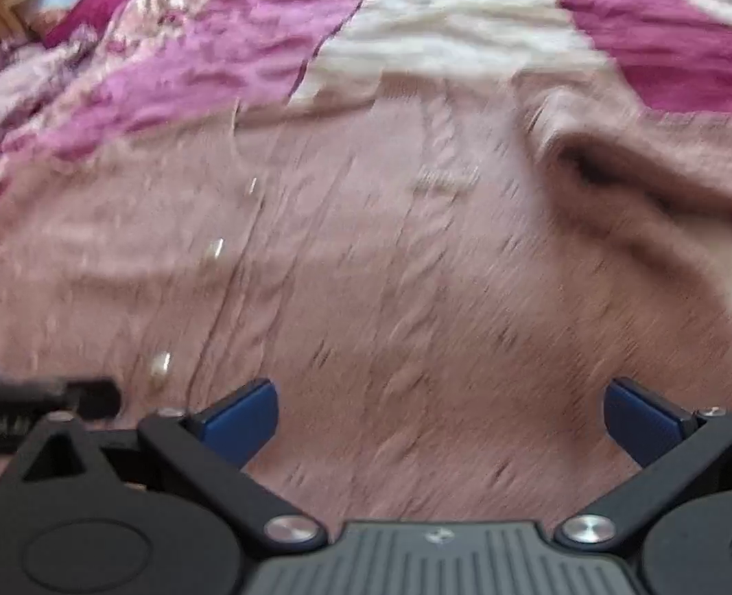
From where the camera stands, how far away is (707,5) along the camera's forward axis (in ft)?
1.461

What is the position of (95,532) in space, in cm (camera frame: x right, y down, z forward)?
(-3.6, 3.1, 5.5)

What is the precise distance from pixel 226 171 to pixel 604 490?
0.304 meters

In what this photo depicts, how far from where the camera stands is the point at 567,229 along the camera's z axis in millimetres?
204

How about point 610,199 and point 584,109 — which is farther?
point 584,109

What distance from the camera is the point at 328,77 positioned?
452mm

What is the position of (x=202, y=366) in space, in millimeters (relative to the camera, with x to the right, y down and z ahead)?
(-69, 29, 206)

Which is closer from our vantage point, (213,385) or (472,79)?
(213,385)

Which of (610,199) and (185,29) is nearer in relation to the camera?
(610,199)

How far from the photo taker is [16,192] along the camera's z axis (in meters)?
0.377

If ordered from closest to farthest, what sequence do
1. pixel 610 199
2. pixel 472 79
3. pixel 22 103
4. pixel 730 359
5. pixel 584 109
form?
pixel 730 359, pixel 610 199, pixel 584 109, pixel 472 79, pixel 22 103

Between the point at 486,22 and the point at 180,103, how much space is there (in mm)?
351

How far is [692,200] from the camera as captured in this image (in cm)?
18.5

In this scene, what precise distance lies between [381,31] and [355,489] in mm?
545

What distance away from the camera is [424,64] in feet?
1.384

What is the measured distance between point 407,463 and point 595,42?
1.376 feet

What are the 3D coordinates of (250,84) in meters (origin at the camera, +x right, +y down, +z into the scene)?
(-0.129, -0.224, 0.504)

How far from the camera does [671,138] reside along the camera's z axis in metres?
0.256

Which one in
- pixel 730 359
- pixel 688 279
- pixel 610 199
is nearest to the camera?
pixel 730 359

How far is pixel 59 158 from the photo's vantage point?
1.571 ft

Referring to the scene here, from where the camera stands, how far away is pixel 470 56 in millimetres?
419

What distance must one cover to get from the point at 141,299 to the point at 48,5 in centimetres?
168.9

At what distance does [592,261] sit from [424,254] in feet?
0.230
